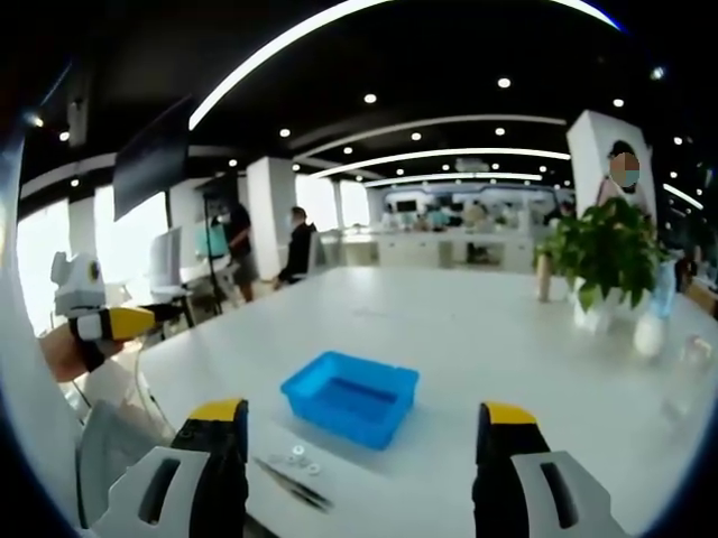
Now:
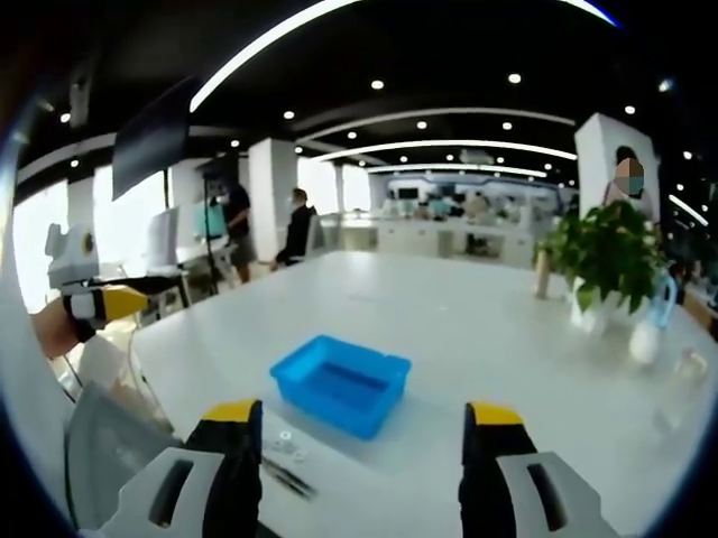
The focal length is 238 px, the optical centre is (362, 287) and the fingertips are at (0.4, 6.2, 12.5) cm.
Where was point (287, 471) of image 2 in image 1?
[302, 485]
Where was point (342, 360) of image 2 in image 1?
[352, 375]
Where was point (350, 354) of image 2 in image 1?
[359, 369]
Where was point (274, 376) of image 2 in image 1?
[284, 392]
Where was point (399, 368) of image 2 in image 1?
[408, 379]
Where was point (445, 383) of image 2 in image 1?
[454, 390]
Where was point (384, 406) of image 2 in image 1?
[395, 417]
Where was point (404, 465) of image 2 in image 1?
[417, 472]
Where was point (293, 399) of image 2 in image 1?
[305, 415]
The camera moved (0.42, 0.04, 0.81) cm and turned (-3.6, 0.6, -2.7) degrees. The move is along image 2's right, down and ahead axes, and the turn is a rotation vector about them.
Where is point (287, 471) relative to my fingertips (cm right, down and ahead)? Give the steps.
Match in image 1: (302, 485)
Lens distortion: too large to triangulate
Depth ≈ 20.2 cm
Right of the camera ≈ -8.6 cm
Down from the camera ≈ 21.2 cm
From the fingertips = (right, down, depth) - fingertips = (-8.6, 21.2, 20.2) - (0.4, 6.2, 12.5) = (-9.0, 15.0, 7.7) cm
Between the fingers? no
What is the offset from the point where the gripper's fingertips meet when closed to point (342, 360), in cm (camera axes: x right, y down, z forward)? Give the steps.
Match in image 1: (352, 375)
Lens distortion: small
Without the rotation = (352, 375) rotated by (3.6, -0.6, 2.7) degrees = (346, 358)
Shift in x = 346 - 342 = 4 px, too small to triangulate
Depth ≈ 38.4 cm
Right of the camera ≈ -3.2 cm
Down from the camera ≈ 12.2 cm
From the fingertips = (right, down, depth) - fingertips = (-3.2, 12.2, 38.4) - (0.4, 6.2, 12.5) = (-3.6, 6.0, 25.9) cm
Between the fingers? no
